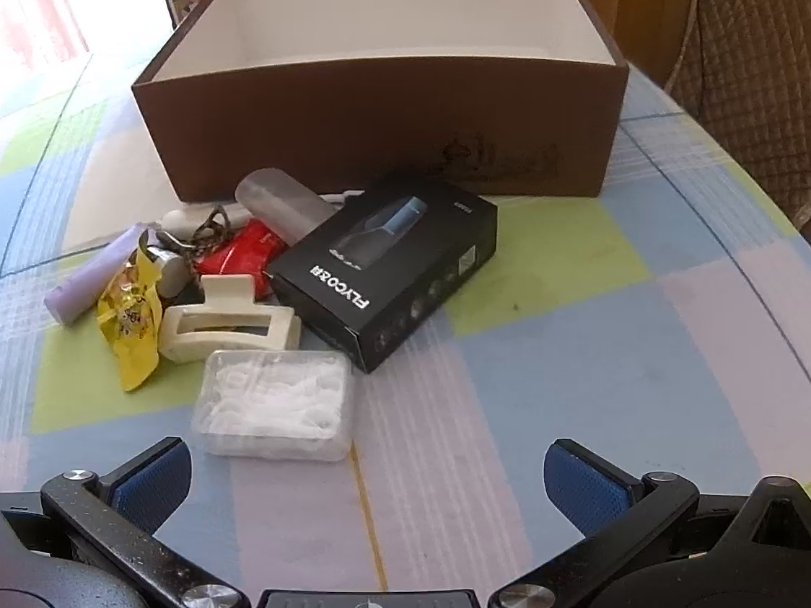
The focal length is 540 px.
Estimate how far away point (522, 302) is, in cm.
33.9
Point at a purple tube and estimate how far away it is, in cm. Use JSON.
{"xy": [71, 298], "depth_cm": 36.2}
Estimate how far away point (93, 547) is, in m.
0.068
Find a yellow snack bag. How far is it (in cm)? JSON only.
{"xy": [130, 304], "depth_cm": 32.9}
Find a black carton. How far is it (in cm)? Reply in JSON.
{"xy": [379, 265], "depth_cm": 31.1}
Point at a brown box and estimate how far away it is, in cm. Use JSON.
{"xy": [475, 70], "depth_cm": 31.2}
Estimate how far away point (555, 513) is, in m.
0.255
